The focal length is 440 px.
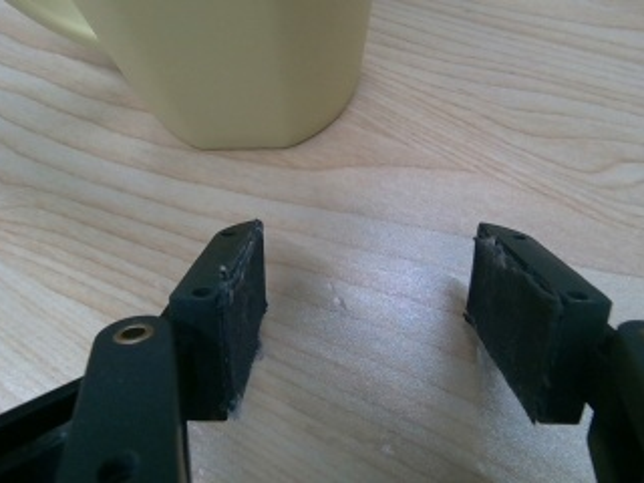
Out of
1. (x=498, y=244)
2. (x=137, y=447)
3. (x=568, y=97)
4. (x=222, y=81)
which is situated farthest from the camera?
(x=568, y=97)

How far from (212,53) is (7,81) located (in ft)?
0.340

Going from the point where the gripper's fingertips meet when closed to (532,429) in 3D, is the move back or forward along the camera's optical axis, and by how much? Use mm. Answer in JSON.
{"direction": "back", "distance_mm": 17}

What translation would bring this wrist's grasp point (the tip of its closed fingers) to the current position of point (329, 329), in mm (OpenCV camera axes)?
(-10, 15, -4)

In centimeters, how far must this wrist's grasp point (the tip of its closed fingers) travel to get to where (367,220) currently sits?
1.6

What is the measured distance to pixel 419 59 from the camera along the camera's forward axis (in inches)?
5.97

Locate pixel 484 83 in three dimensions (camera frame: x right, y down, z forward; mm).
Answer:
(54, -53, 145)

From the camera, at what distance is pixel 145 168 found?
0.441 ft

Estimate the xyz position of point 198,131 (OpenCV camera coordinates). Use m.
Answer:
(-0.036, -0.032, 0.129)

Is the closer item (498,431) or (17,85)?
(498,431)

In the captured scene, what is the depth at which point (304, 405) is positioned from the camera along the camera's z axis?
10.0cm

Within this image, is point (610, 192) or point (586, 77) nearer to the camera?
point (610, 192)

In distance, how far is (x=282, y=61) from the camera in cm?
10.5

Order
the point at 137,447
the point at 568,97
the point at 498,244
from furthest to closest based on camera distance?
the point at 568,97 → the point at 498,244 → the point at 137,447

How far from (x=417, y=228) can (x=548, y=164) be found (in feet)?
0.152

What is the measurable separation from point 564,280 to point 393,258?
5.0cm

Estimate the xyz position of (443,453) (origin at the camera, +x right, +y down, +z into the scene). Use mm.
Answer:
(26, 46, 94)

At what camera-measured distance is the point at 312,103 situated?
0.122 m

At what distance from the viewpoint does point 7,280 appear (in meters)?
0.119

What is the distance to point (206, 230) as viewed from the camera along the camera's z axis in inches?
4.84

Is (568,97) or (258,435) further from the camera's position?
(568,97)

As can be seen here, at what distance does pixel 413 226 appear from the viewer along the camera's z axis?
0.120 metres

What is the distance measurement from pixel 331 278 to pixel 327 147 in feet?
0.143

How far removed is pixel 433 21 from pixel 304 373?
0.443 ft

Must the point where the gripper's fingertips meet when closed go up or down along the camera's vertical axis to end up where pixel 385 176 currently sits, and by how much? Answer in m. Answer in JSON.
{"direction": "up", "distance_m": 0.026}

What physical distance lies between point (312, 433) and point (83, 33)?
129 mm

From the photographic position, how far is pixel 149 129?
14.2 cm
